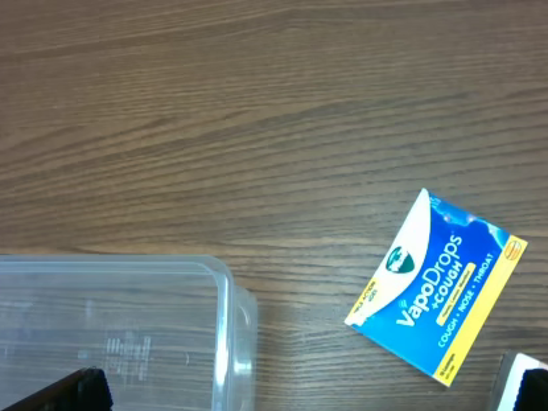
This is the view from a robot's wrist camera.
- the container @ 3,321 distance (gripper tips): 39.2 centimeters
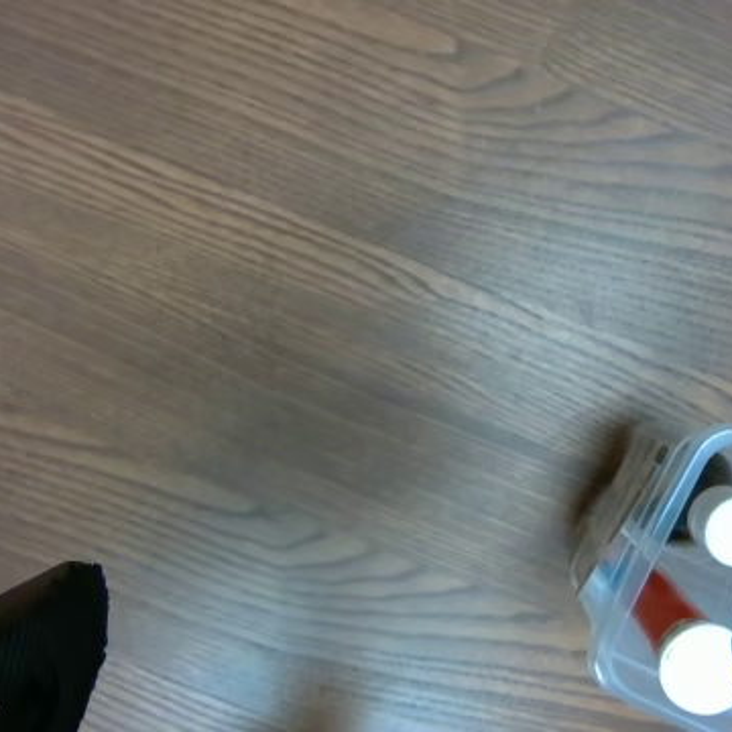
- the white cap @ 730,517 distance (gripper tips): 21.3 centimeters
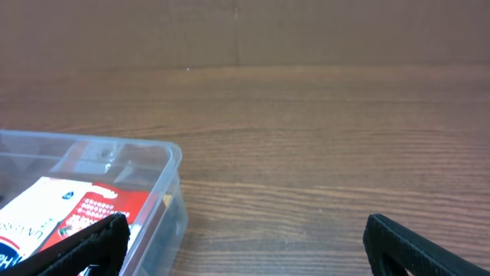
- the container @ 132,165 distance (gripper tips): 20.1 centimeters
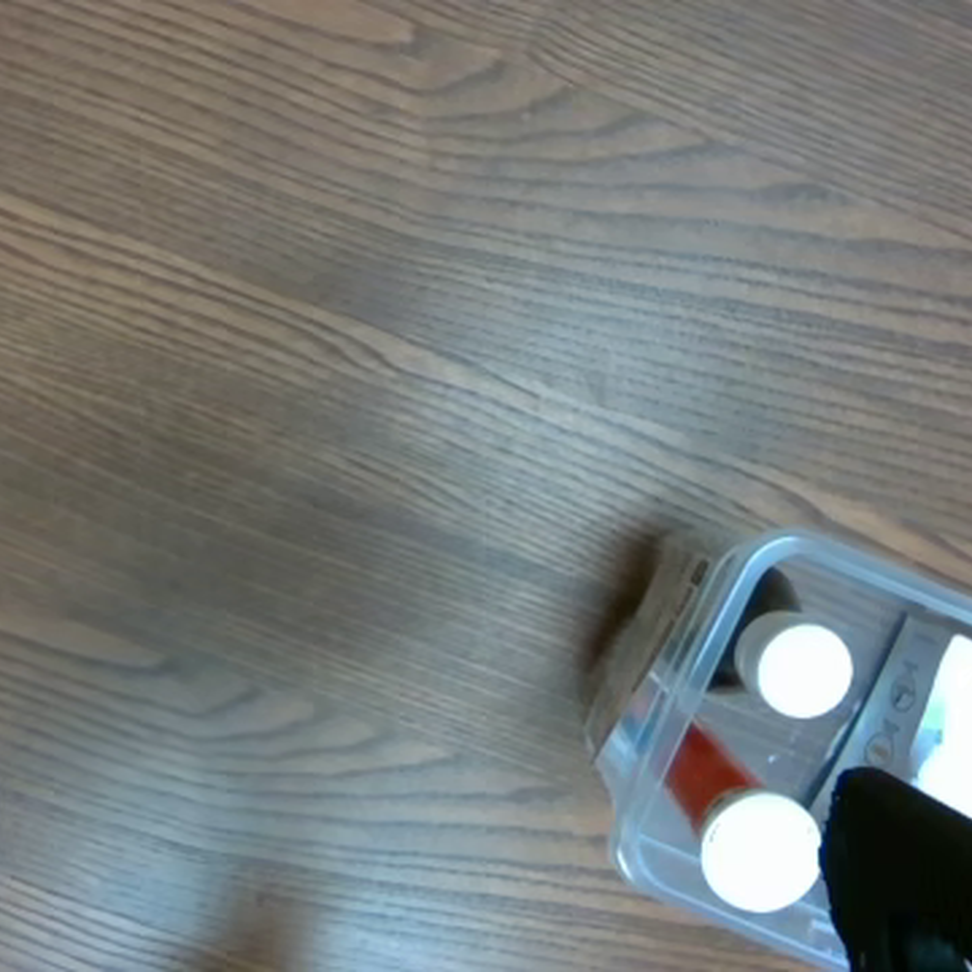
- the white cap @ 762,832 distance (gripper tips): 19.1 centimeters
